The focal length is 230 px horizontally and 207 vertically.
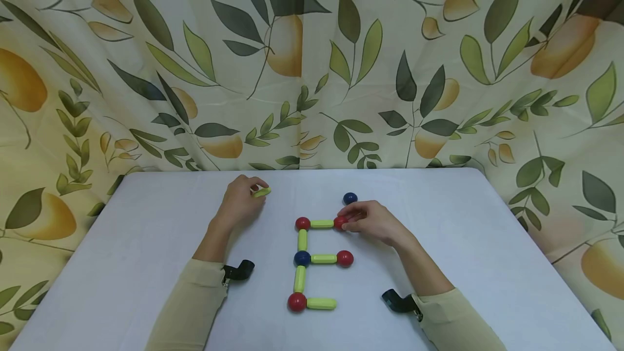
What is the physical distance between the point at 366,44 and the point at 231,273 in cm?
51.8

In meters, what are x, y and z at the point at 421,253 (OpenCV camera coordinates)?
(0.197, 0.141, 0.385)

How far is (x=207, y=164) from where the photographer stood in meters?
0.644

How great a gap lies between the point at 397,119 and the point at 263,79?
0.311 meters

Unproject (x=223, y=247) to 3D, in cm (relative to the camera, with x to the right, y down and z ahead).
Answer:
(-14.4, 14.5, 42.9)

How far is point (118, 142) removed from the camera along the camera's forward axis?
0.594 m

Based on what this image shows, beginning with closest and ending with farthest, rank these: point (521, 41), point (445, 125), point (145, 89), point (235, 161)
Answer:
point (521, 41)
point (145, 89)
point (445, 125)
point (235, 161)

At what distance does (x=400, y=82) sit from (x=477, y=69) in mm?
136

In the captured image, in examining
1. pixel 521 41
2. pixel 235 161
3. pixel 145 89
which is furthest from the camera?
pixel 235 161

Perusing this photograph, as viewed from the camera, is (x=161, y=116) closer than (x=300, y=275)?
No

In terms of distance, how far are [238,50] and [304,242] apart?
0.421 m

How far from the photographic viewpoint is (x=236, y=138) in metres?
0.566

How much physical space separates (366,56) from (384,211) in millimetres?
322

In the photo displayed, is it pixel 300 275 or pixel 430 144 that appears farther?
pixel 430 144

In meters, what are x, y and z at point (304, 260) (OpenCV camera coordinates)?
(0.004, 0.187, 0.465)

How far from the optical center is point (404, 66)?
17.04 inches

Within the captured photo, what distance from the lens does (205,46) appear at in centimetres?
39.3

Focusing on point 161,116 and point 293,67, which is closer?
point 293,67

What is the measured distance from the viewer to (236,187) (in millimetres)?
499

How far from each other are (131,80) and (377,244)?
61.0 cm

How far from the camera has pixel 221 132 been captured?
1.788 ft

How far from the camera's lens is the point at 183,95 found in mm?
464

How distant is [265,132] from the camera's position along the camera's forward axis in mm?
552
